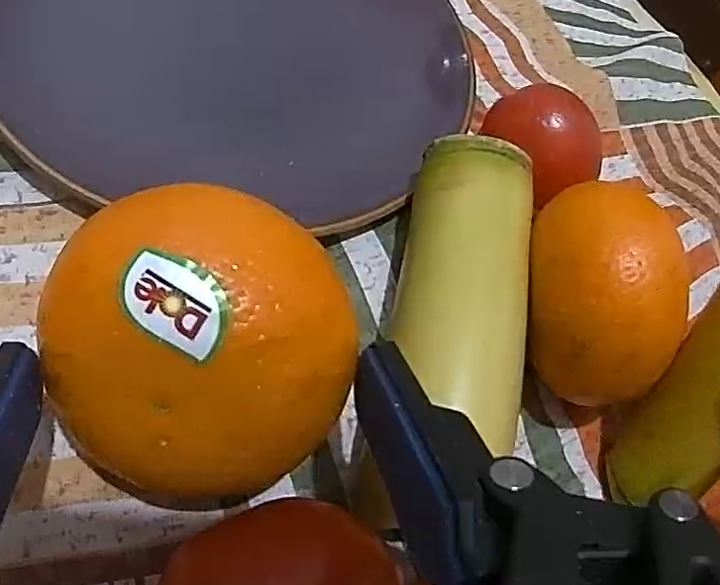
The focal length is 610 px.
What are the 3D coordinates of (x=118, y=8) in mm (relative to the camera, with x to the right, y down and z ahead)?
(-85, -104, 192)

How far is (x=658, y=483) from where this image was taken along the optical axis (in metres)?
0.158

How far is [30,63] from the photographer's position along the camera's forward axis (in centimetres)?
16.5

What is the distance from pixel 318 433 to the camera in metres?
0.118

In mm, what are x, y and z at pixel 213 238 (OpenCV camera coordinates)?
(-26, -10, 105)

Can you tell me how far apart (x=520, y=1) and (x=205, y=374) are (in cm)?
28.0

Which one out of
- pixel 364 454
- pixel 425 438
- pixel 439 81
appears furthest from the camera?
pixel 439 81

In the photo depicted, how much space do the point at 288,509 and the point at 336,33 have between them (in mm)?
185

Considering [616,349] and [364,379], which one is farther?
[616,349]

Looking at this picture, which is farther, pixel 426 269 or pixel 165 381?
pixel 426 269

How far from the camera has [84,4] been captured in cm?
18.5

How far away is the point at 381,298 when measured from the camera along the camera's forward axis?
0.176 metres

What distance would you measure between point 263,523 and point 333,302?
0.045 m

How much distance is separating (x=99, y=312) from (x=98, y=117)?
9.8 cm

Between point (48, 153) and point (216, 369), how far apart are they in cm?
9.7

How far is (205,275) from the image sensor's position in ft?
0.330

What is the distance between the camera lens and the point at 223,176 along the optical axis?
7.05 inches

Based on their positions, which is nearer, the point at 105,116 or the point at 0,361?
the point at 0,361

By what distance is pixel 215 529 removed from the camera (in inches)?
4.40

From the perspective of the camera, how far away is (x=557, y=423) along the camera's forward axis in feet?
0.581

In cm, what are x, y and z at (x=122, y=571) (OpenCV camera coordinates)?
(-4.9, 6.5, 11.9)

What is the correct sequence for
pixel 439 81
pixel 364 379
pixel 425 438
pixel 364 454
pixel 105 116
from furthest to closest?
pixel 439 81, pixel 105 116, pixel 364 454, pixel 364 379, pixel 425 438
